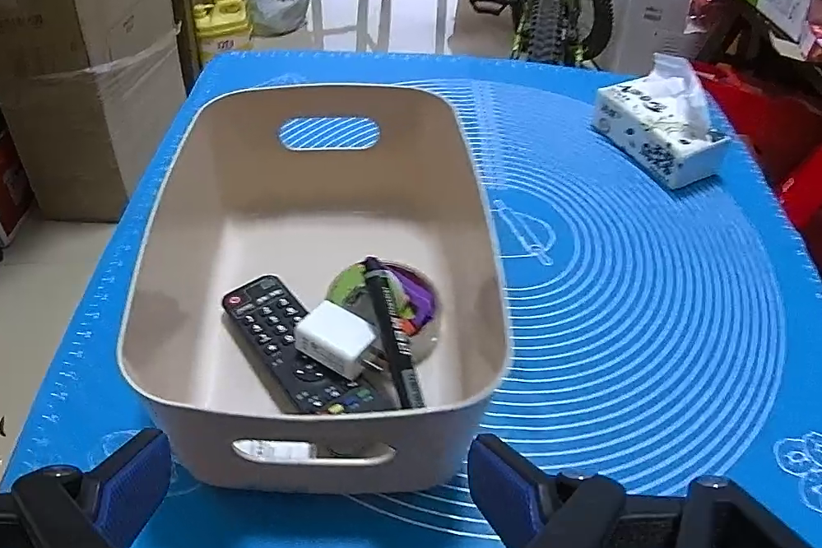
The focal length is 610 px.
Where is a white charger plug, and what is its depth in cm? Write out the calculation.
Position in the image: (336, 340)
Endpoints: (302, 318), (369, 357)
Size in pixels = √((369 − 302)² + (357 − 318)²) = 78 px
Real size ≈ 5.1 cm
Depth = focal length × real size / size in pixels = 610 × 5.1 / 78 = 39.9 cm
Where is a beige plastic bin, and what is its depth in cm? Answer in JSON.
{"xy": [190, 217], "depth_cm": 43.1}
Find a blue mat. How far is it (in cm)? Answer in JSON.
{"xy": [651, 299], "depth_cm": 45.6}
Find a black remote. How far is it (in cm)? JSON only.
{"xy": [276, 341], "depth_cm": 41.8}
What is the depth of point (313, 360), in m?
0.403
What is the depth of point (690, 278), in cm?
46.8
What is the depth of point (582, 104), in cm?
66.1
